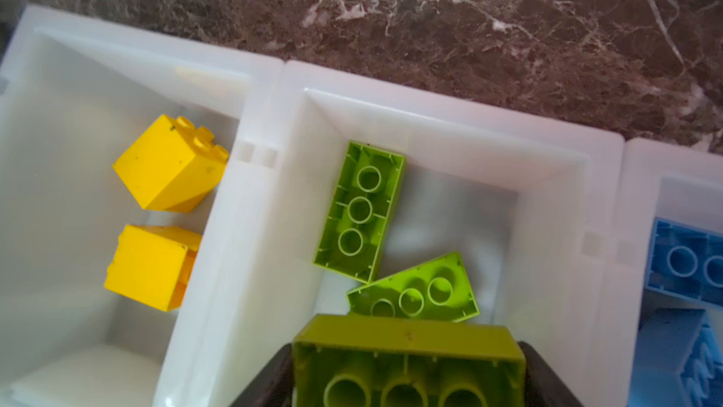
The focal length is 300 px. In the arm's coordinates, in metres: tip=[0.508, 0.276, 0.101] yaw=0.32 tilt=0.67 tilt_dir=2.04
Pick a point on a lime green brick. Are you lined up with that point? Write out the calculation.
Lime green brick: at (395, 381)
Going straight down, the gripper lands at: (399, 359)
Offset right in the picture ≈ 0.001 m
Offset up in the picture ≈ 0.001 m
Picture right, in the arm's axes = (cos(yaw), sin(yaw)) = (cos(0.32), sin(0.32)) = (0.949, 0.315)
Picture up, in the arm's axes = (-sin(yaw), cos(yaw)) = (-0.315, 0.949)
Move = offset right * picture right + offset up * picture up = 0.001 * (0.949, 0.315) + 0.001 * (-0.315, 0.949) = (0.001, 0.001) m
New position = tip + move = (0.508, 0.276) + (0.001, 0.001) = (0.509, 0.277) m
Length of the move = sqrt(0.001^2 + 0.001^2) = 0.001 m
Lined up (within 0.02 m)? 0.001 < 0.02, so yes
